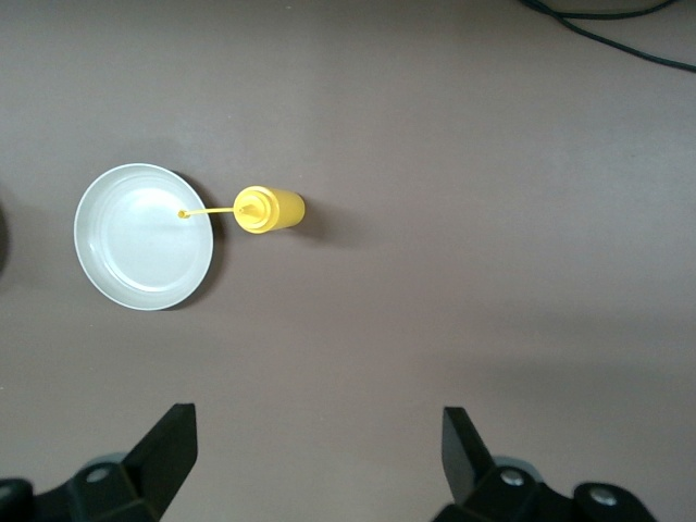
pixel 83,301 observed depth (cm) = 61
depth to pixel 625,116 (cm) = 50
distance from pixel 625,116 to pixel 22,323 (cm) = 88
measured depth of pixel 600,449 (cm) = 55
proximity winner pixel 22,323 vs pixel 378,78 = pixel 378,78
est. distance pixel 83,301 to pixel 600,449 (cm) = 75
